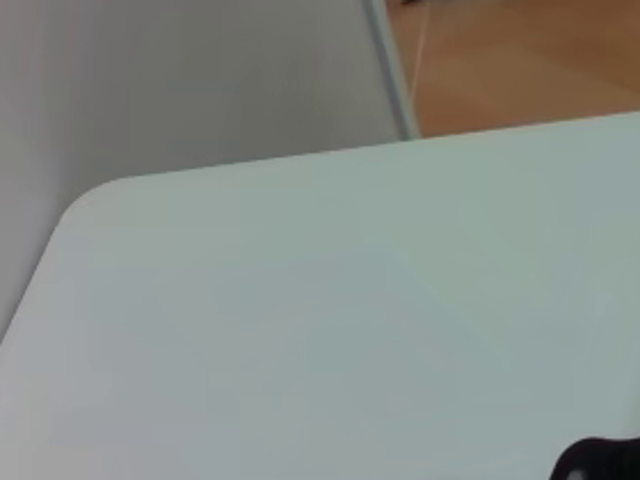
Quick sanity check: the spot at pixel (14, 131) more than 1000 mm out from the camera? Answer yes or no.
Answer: no
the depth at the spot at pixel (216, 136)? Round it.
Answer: 93 cm, roughly.
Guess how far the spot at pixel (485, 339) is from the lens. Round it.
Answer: Looks like 54 cm.
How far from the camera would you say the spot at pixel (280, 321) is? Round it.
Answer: Estimated at 59 cm.
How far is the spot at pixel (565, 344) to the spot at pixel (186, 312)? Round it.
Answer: 17 cm
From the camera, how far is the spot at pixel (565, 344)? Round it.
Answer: The depth is 53 cm.
